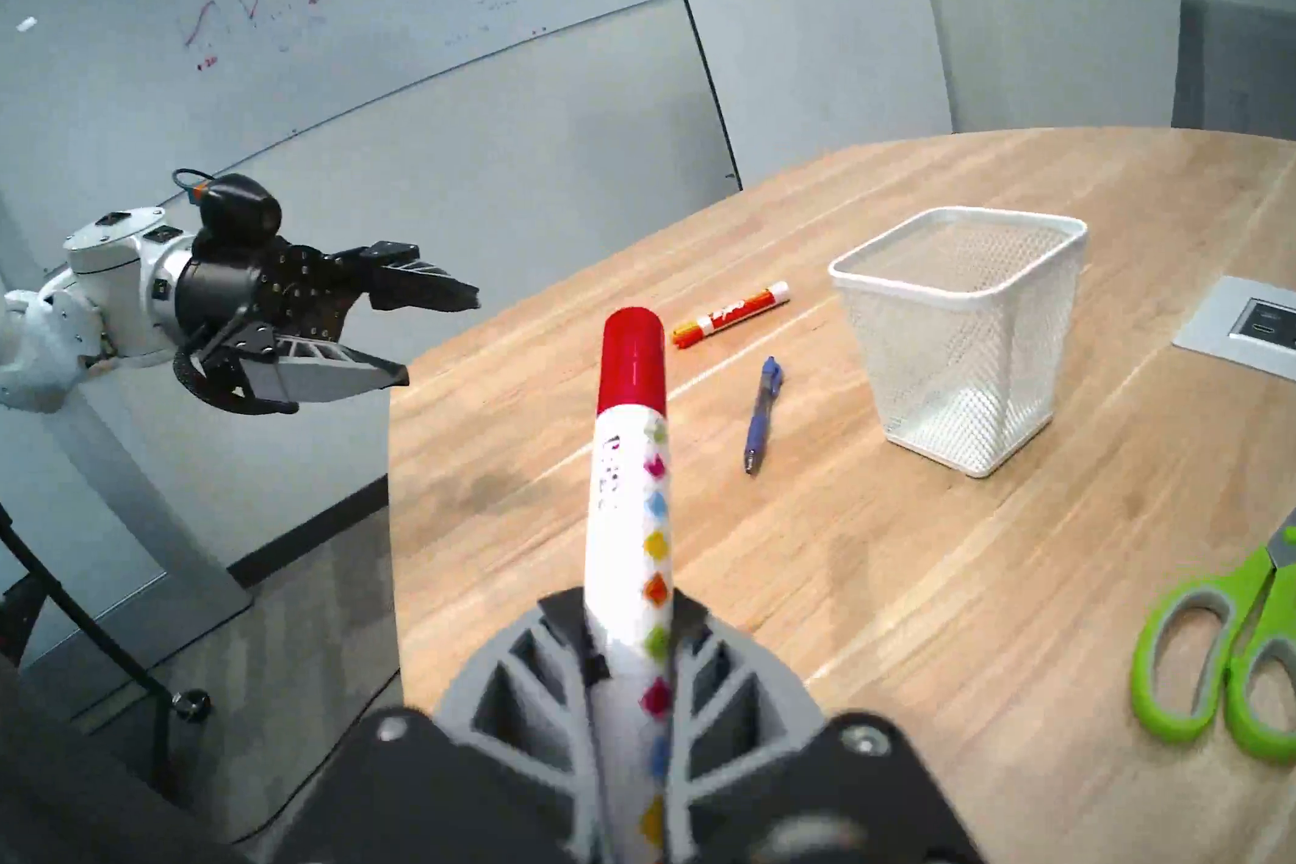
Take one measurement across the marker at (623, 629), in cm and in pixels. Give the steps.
Actual span ≈ 1.5 cm
Edge pixels: (588, 629), (670, 629)
Span in the image = 670 − 588 = 82 px
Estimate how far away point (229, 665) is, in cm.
168.5
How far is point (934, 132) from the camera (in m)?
2.410
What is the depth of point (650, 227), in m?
2.256
